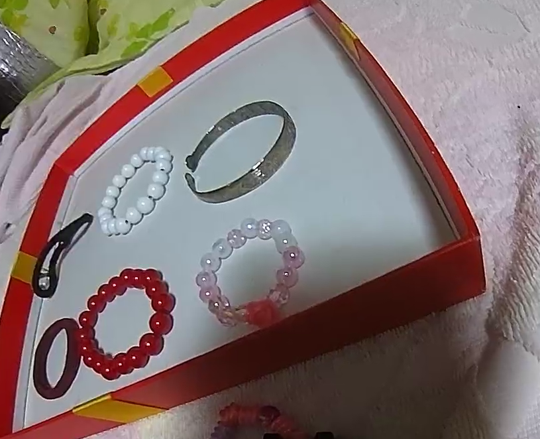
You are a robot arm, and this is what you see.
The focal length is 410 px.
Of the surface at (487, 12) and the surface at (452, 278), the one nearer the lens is the surface at (452, 278).
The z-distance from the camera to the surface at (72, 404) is 17.4 centimeters.
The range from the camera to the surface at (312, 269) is 14.2 centimeters.
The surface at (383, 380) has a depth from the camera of 10.8 centimeters.
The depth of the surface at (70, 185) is 34.9 centimeters.
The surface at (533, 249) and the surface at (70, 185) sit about 36.1 centimeters from each other.
